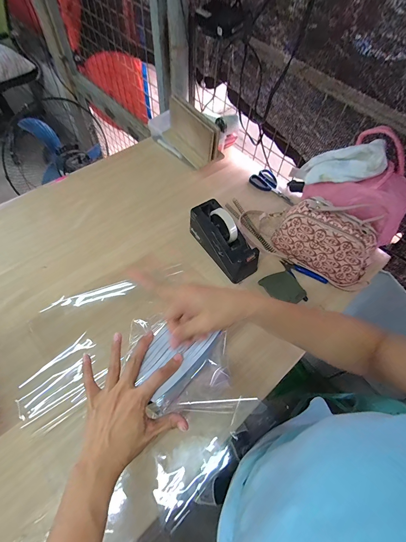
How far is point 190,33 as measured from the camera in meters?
0.885

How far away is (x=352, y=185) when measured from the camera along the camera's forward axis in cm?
66.0

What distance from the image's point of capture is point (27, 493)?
466mm

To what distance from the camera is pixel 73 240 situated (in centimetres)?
74.6

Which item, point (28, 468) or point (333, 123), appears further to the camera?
point (333, 123)

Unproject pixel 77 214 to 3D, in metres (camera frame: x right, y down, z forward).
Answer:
(-0.354, -0.159, 0.775)

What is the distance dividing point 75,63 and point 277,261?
1788mm

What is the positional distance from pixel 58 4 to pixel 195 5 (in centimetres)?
109.9

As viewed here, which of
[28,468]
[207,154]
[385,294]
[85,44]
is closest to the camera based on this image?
[28,468]

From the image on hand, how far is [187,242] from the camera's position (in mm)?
754

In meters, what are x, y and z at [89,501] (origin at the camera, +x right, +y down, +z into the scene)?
(-0.114, 0.231, 0.275)

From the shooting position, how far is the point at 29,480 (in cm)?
47.6

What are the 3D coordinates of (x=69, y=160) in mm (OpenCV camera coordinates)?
(-510, -424, 1048)

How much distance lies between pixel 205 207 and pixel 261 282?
0.794 ft

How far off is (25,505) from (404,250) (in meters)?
1.052

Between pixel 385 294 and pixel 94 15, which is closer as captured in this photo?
pixel 385 294

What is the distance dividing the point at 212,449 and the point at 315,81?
2.889 ft

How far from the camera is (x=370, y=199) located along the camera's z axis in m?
0.642

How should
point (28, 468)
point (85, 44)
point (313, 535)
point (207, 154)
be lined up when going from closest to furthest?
point (313, 535) → point (28, 468) → point (207, 154) → point (85, 44)

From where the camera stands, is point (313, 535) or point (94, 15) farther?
point (94, 15)

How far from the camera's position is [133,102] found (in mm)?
1357

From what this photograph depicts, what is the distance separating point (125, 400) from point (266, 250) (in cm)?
54.7

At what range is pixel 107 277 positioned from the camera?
0.704 metres
